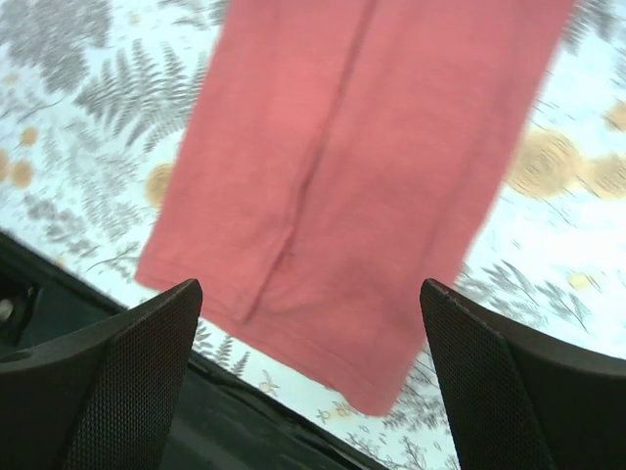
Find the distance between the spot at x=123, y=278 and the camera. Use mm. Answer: 344 millimetres
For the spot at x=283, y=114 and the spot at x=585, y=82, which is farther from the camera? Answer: The spot at x=283, y=114
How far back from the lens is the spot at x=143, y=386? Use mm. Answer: 100 millimetres
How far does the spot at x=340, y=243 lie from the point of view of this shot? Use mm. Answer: 286 millimetres
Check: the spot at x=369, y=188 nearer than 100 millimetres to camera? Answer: Nope
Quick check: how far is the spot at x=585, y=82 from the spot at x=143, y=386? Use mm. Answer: 294 millimetres
